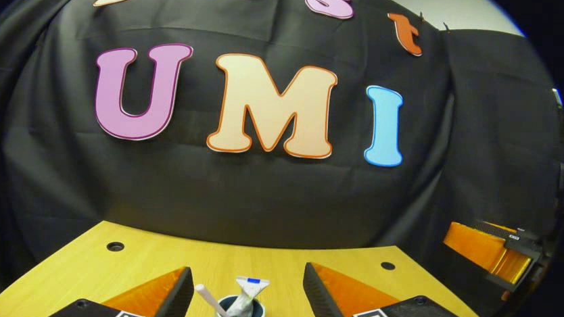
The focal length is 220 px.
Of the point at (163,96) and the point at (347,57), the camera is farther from the point at (347,57).
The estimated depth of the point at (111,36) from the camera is 15.6 in.
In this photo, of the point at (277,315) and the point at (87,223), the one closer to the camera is the point at (277,315).
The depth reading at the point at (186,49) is 18.3 in.
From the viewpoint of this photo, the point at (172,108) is 19.1 in away.
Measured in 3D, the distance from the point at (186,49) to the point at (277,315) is 29.9 in.
